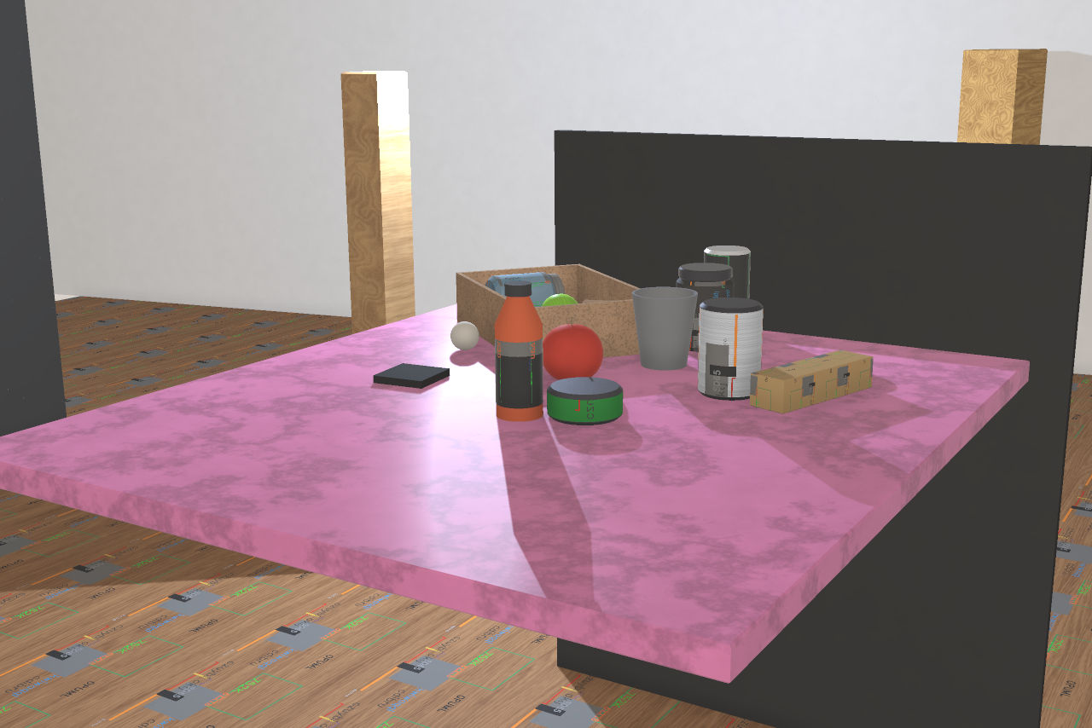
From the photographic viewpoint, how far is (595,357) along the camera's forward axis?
1562 millimetres

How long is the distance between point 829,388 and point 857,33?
3.601m

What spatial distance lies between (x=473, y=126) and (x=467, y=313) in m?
3.656

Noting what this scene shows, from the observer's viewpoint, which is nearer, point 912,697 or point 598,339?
point 598,339

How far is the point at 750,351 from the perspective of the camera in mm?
1492

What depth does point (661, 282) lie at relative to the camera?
2.244 metres

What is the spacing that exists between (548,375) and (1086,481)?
2.499 meters

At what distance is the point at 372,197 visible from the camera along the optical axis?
111.61 inches

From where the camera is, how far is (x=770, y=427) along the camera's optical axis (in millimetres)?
1398

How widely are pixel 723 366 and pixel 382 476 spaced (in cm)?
45.2

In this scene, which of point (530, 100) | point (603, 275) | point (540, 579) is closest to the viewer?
point (540, 579)

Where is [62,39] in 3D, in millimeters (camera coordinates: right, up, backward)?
(-2290, 1538, -6095)

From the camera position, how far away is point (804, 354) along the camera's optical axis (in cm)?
172.7

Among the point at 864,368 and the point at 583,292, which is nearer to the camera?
the point at 864,368

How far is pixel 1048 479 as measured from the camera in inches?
77.34

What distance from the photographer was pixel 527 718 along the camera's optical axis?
2.349m

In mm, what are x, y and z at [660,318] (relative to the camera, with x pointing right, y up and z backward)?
(145, 58, -1621)
